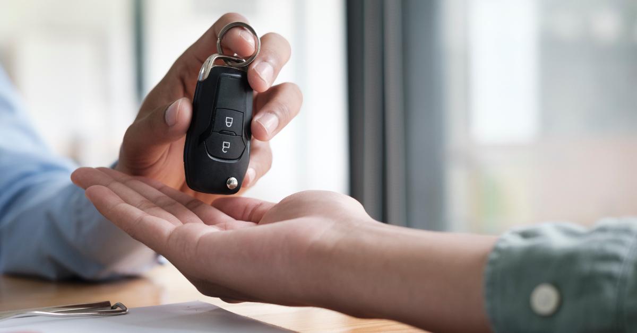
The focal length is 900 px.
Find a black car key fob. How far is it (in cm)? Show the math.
Location: (220, 124)
Opposite edges: (211, 193), (234, 22)
Size in the image = √((234 − 211)² + (193 − 22)²) = 173 px
Physical size ≈ 9.3 cm
Distance = focal length × physical size / size in the image = 900 × 9.3 / 173 = 48.4 cm
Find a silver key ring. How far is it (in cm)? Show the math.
Location: (251, 57)
Opposite edges: (229, 23), (247, 65)
Size in the image = √((247 − 229)² + (65 − 23)²) = 46 px
Physical size ≈ 2.6 cm
Distance = focal length × physical size / size in the image = 900 × 2.6 / 46 = 50.9 cm
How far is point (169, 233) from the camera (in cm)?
43.4
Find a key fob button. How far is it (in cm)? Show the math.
Location: (225, 146)
Opposite edges: (205, 142), (244, 148)
Size in the image = √((244 − 205)² + (148 − 142)²) = 39 px
Physical size ≈ 2.2 cm
Distance = focal length × physical size / size in the image = 900 × 2.2 / 39 = 50.8 cm
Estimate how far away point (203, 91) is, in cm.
48.5
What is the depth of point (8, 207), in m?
0.693
